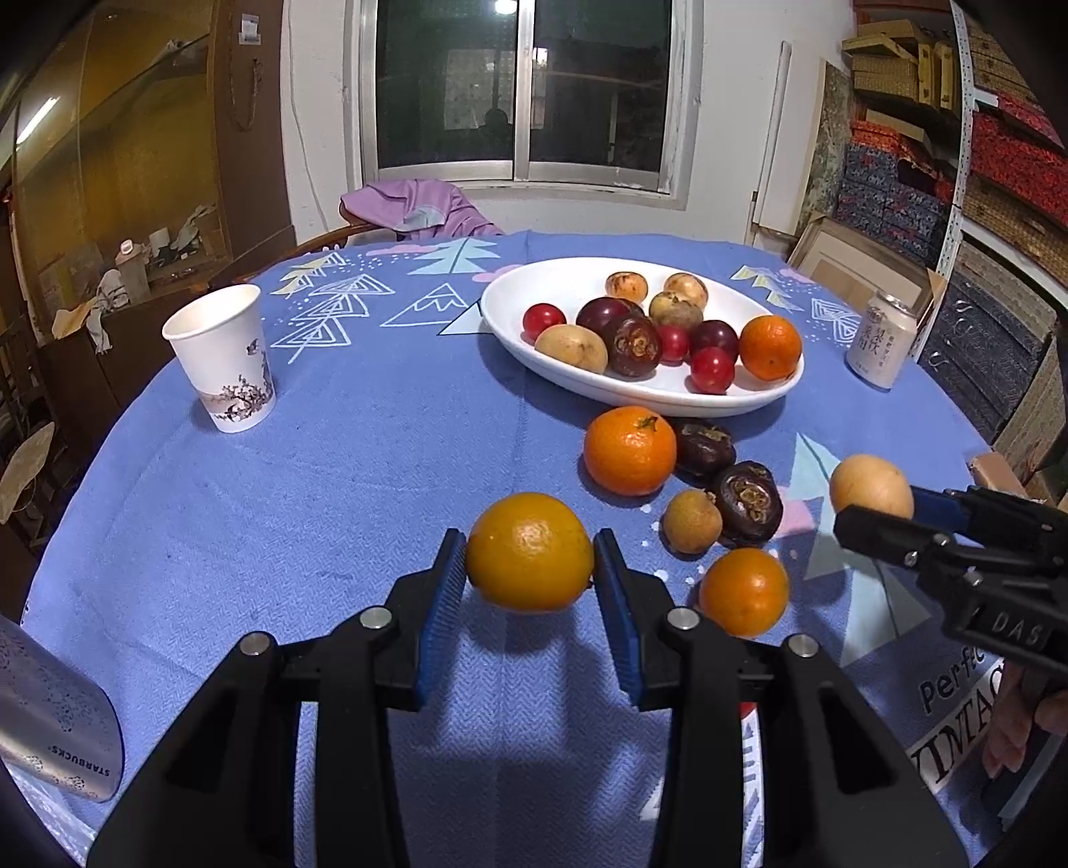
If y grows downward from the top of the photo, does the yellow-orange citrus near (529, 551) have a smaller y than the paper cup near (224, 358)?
no
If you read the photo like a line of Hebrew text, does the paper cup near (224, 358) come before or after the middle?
after
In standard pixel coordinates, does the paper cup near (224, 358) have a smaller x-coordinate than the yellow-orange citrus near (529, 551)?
yes
